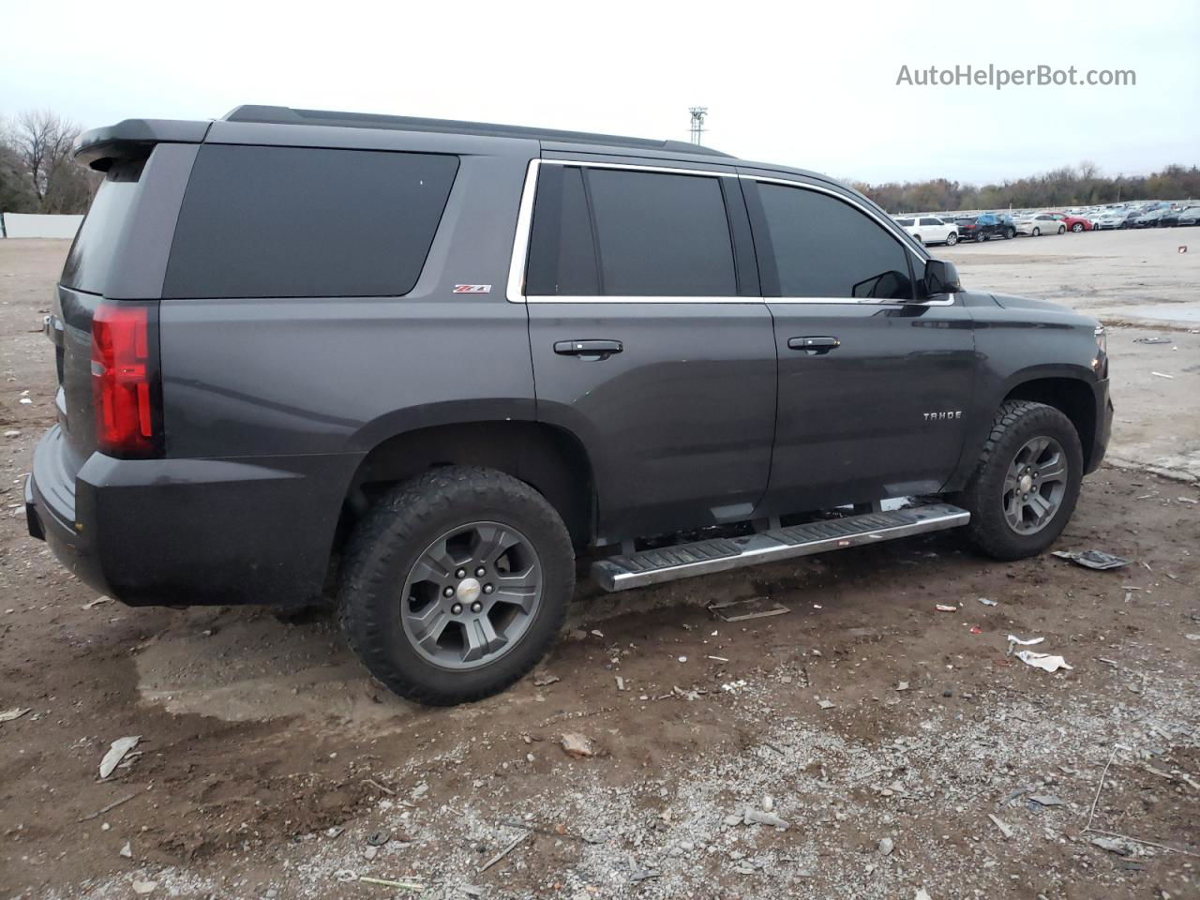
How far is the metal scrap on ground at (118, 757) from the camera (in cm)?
319.1
